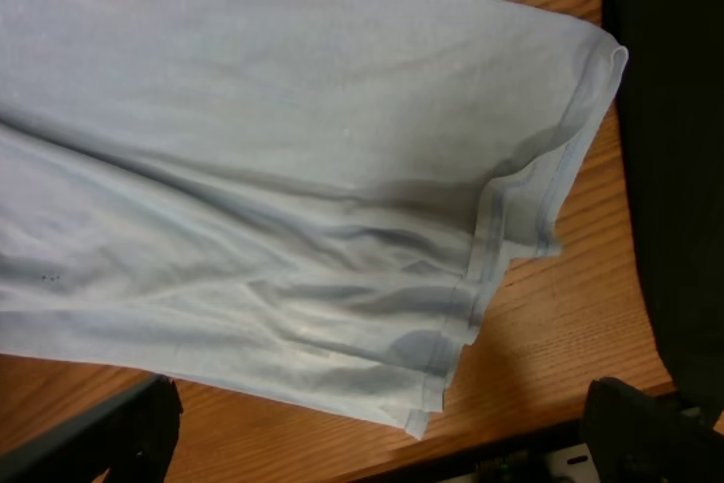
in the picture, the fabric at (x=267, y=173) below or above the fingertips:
above
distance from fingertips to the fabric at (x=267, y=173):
23.1 centimetres
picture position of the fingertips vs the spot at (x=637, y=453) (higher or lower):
higher
